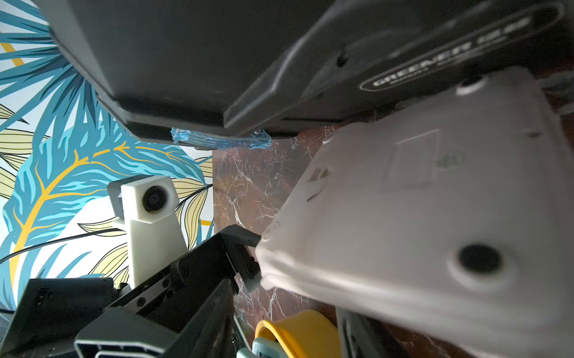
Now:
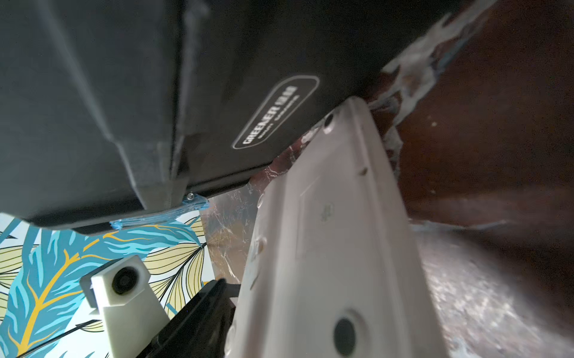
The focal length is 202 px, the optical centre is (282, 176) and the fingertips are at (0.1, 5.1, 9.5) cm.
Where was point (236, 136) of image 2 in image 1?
[383, 72]
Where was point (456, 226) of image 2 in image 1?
out of view
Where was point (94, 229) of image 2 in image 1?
[143, 131]
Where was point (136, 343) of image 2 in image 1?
[154, 263]
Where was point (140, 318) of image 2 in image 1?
[160, 240]
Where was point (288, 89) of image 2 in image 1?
[519, 22]
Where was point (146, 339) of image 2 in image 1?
[164, 261]
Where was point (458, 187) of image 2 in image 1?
out of view
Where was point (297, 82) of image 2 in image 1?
[540, 14]
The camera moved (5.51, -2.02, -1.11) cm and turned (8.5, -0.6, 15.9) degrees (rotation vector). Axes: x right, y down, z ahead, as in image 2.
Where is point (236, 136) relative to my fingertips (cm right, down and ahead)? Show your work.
Match in image 1: (383, 72)
Lens distortion: small
With the camera's turn undone = (383, 72) rotated by (-8.5, 0.6, -15.9) degrees = (352, 85)
Parallax in x = 352 - 236 = 116 px
Pixels from centre = 352 - 282 = 70 px
Depth = (focal length * move right - pixels from centre * move ahead) / parallax = (202 * 5.51 - 70 * (-1.11)) / 116 = (1113.02 - (-77.7)) / 116 = 1190.72 / 116 = 10.3 cm
Right of the camera = (x - centre x) * depth / focal length = (236 - 282) * 10.3 / 202 = -2.3 cm
Down from the camera = (y - centre y) * depth / focal length = (136 - 176) * 10.3 / 202 = -2.0 cm
From the fingertips = (right, down, depth) - fingertips = (-2.3, -2.0, 10.3) - (0.1, 5.1, 9.5) = (-2.4, -7.1, 0.8) cm
If I closed now, would that point be between the fingertips? no
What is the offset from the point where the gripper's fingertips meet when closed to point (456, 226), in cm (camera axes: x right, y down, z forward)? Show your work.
Match in image 1: out of view, so can't triangulate
Depth ~ 9.0 cm
Right of the camera = (x - centre x) * depth / focal length = (456 - 282) * 9.0 / 202 = 7.8 cm
Down from the camera = (y - centre y) * depth / focal length = (226 - 176) * 9.0 / 202 = 2.2 cm
From the fingertips = (right, down, depth) - fingertips = (7.8, 2.2, 9.0) - (0.1, 5.1, 9.5) = (7.7, -2.9, -0.5) cm
If I closed now, would that point be between the fingertips? no
